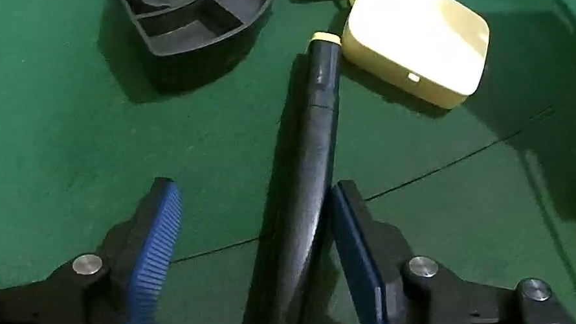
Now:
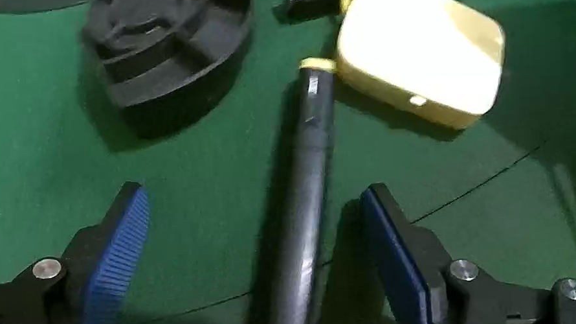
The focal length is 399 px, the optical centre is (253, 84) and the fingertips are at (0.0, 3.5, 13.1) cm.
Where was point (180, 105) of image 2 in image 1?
[204, 62]
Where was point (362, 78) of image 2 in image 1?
[365, 54]
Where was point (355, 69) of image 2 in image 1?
[360, 45]
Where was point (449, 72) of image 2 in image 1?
[441, 57]
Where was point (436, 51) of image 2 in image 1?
[431, 38]
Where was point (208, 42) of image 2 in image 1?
[232, 9]
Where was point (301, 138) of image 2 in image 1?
[311, 99]
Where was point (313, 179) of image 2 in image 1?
[323, 134]
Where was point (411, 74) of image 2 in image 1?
[409, 55]
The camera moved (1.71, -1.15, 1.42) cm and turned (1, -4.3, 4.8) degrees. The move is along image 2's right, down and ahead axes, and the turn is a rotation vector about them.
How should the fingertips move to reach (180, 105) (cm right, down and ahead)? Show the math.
Same point in image 1: (204, 62)
Lens distortion: small
Without the rotation = (204, 62) rotated by (-1, 4.3, -4.8) degrees = (233, 72)
Shift in x = 233 - 180 = 53 px
Pixels from centre = 233 - 253 = -20 px
Depth = (focal length * move right - pixels from centre * move ahead) / shift = (399 * 1.71 - (-20) * 1.42) / 53 = (682.29 - (-28.4)) / 53 = 710.69 / 53 = 13.4 cm
Right of the camera = (x - centre x) * depth / focal length = (180 - 253) * 13.4 / 399 = -2.5 cm
Down from the camera = (y - centre y) * depth / focal length = (105 - 84) * 13.4 / 399 = 0.7 cm
From the fingertips = (right, down, depth) - fingertips = (-2.5, 0.7, 13.4) - (0.0, 3.5, 13.1) = (-2.5, -2.8, 0.3) cm
Between the fingers? no
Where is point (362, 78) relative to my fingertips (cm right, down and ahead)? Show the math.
Same point in image 1: (365, 54)
Lens distortion: small
Without the rotation = (365, 54) rotated by (-1, 4.3, -4.8) degrees = (395, 50)
Shift in x = 395 - 362 = 33 px
Pixels from centre = 395 - 253 = 142 px
Depth = (focal length * move right - pixels from centre * move ahead) / shift = (399 * 1.71 - 142 * 1.42) / 33 = (682.29 - 201.64) / 33 = 480.65 / 33 = 14.6 cm
Right of the camera = (x - centre x) * depth / focal length = (362 - 253) * 14.6 / 399 = 4.0 cm
Down from the camera = (y - centre y) * depth / focal length = (78 - 84) * 14.6 / 399 = -0.2 cm
From the fingertips = (right, down, depth) - fingertips = (4.0, -0.2, 14.6) - (0.0, 3.5, 13.1) = (4.0, -3.7, 1.5) cm
Between the fingers? no
